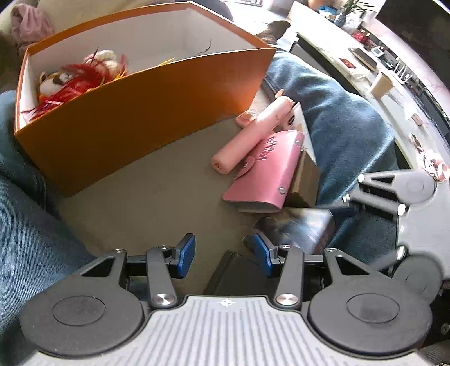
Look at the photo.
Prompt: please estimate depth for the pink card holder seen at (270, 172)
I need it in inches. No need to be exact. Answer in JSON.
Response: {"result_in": 8}

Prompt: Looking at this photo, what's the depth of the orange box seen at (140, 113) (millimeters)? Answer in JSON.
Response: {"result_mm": 181}

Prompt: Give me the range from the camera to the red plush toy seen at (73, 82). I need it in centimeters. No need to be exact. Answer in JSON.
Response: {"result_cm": 17}

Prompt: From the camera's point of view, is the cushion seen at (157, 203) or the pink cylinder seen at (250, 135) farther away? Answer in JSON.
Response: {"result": "pink cylinder"}

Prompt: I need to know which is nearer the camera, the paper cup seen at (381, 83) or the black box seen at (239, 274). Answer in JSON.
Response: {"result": "black box"}

